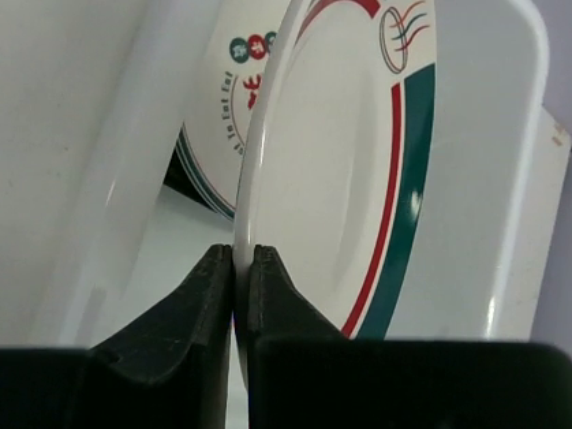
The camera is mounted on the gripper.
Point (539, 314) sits 30.1 in from the camera.
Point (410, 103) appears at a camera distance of 10.2 in.
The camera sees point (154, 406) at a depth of 1.9 in.
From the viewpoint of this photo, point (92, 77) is 13.3 in away.
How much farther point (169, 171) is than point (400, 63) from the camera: 3.7 in.
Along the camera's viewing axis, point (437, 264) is 17.4 in out.
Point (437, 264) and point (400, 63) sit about 9.3 in from each other.
